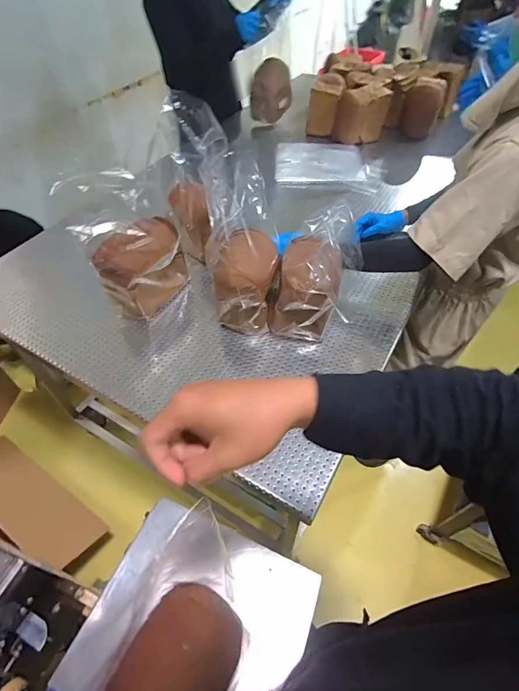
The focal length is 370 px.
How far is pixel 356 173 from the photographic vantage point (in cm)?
132.3

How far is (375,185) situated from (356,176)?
76mm

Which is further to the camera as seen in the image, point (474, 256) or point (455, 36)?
point (455, 36)

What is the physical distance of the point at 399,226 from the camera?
1.059m

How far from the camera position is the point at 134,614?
56.4 cm

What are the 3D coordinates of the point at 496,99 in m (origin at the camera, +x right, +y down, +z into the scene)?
(0.429, -0.445, 0.674)

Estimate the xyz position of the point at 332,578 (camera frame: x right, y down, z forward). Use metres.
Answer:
(0.254, 0.809, 1.294)

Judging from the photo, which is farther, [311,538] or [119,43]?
[119,43]

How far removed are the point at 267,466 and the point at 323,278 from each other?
0.362 meters

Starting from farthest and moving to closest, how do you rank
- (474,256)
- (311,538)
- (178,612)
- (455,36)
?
(455,36), (311,538), (474,256), (178,612)

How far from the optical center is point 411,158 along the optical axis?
1.454 metres

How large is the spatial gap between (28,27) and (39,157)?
46.4cm

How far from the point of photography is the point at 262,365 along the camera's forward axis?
0.820 meters

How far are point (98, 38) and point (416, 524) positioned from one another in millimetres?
2458

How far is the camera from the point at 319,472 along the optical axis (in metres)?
0.655

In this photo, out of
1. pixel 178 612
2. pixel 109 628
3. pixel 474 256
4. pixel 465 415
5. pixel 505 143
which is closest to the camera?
pixel 465 415

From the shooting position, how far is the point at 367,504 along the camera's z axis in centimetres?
139.2

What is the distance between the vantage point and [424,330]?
1.077 metres

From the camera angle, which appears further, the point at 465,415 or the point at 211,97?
the point at 211,97

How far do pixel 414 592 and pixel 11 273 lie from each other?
1684mm

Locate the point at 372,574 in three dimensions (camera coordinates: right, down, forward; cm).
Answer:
(39.1, 79.2, 128.9)

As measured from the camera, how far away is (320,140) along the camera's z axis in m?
1.529

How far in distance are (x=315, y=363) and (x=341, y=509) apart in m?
0.836
